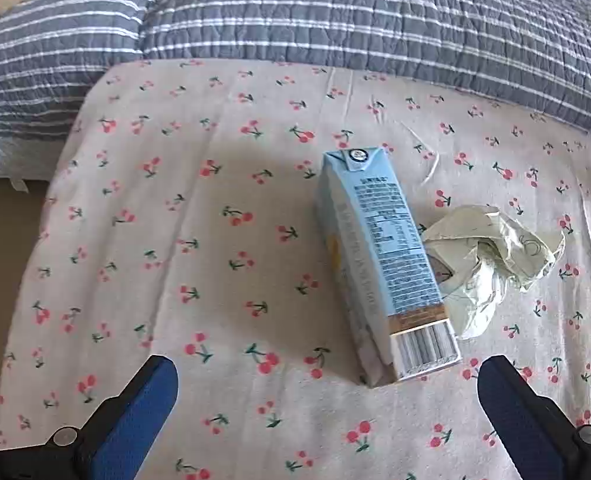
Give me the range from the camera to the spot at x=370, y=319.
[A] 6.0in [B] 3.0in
A
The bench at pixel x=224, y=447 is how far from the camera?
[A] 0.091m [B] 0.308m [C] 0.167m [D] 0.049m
C
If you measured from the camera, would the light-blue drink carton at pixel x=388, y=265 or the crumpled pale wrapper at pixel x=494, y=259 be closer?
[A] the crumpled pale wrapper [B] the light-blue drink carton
B
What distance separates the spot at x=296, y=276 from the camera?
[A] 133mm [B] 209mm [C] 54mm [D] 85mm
B
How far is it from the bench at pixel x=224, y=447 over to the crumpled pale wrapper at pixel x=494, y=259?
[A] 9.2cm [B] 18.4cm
B
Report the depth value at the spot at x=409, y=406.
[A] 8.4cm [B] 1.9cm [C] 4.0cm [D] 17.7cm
D
